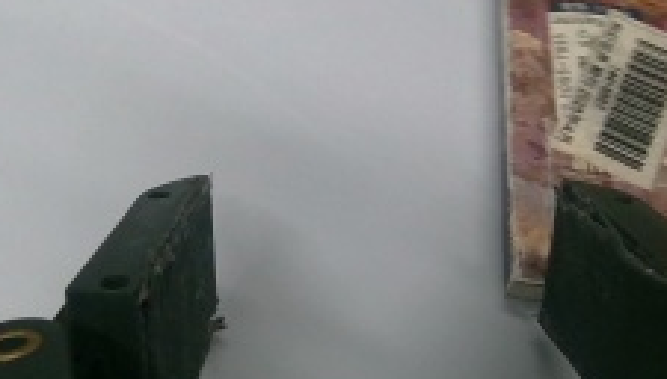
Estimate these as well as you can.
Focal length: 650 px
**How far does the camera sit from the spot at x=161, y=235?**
About 7.4 centimetres.

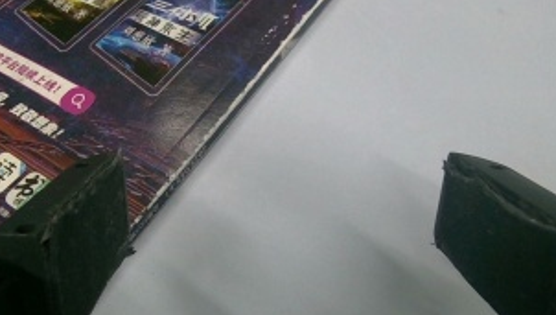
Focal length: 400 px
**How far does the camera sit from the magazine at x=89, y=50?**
About 15.0 centimetres.

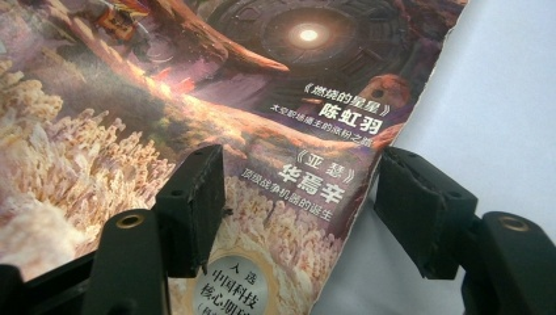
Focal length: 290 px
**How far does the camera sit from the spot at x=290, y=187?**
About 9.3 centimetres.

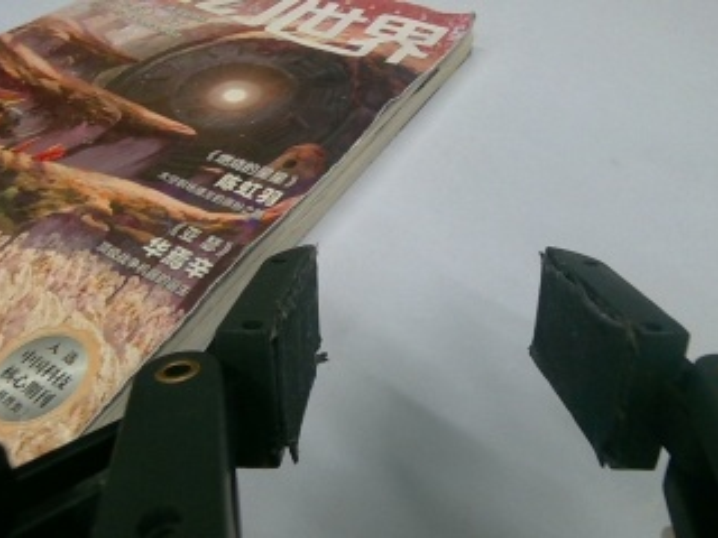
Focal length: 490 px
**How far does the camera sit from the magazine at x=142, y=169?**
About 16.8 centimetres.

